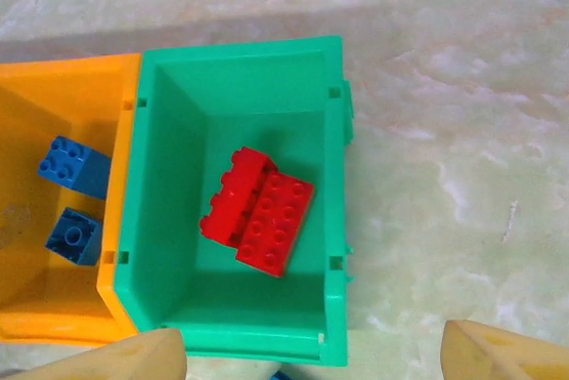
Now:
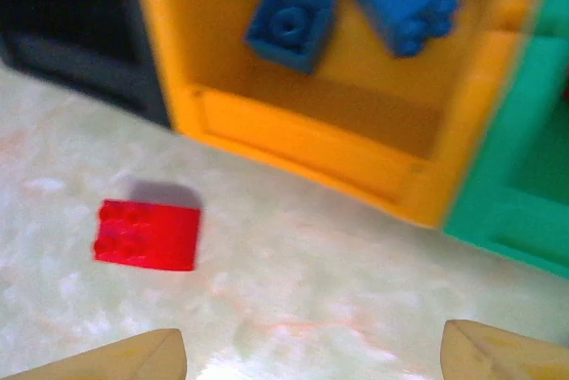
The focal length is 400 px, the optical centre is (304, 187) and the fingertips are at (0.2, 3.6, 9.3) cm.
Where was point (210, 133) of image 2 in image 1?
[10, 337]
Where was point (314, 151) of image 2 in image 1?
[69, 330]
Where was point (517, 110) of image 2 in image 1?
[125, 298]
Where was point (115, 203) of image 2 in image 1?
out of view
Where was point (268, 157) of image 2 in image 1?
[50, 340]
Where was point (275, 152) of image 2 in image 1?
[52, 336]
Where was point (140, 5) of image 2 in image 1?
out of view
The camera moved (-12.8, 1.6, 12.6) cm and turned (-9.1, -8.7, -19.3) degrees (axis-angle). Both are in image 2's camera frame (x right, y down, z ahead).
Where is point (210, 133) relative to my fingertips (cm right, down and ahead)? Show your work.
Same point in image 1: (10, 337)
Lens distortion: small
With the camera's turn undone = (10, 337) rotated by (9.1, 8.7, 19.3) degrees = (82, 177)
Disparity in x = 82 − 210 = -128 px
Pixels from centre = 82 − 304 = -222 px
Depth = (focal length × move right − pixels from centre × move ahead) / disparity = (400 × (-12.8) − (-222) × 12.6) / (-128) = (-5120 − (-2797.2)) / (-128) = -2322.8 / (-128) = 18.1 cm
Right of the camera = (x − centre x) × depth / focal length = (210 − 304) × 18.1 / 400 = -4.3 cm
Down from the camera = (y − centre y) × depth / focal length = (133 − 187) × 18.1 / 400 = -2.4 cm
From the fingertips = (right, down, depth) − fingertips = (-4.3, -2.4, 18.1) − (0.2, 3.6, 9.3) = (-4.5, -6.0, 8.8) cm
Is that point where the fingertips would close? no
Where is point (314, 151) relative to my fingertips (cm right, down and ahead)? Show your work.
Same point in image 1: (69, 330)
Lens distortion: small
With the camera's turn undone = (69, 330) rotated by (9.1, 8.7, 19.3) degrees = (129, 188)
Disparity in x = 129 − 314 = -185 px
Pixels from centre = 129 − 304 = -175 px
Depth = (focal length × move right − pixels from centre × move ahead) / disparity = (400 × (-12.8) − (-175) × 12.6) / (-185) = (-5120 − (-2205)) / (-185) = -2915 / (-185) = 15.8 cm
Right of the camera = (x − centre x) × depth / focal length = (314 − 304) × 15.8 / 400 = 0.4 cm
Down from the camera = (y − centre y) × depth / focal length = (151 − 187) × 15.8 / 400 = -1.4 cm
From the fingertips = (right, down, depth) − fingertips = (0.4, -1.4, 15.8) − (0.2, 3.6, 9.3) = (0.2, -5.0, 6.5) cm
Is that point where the fingertips would close? no
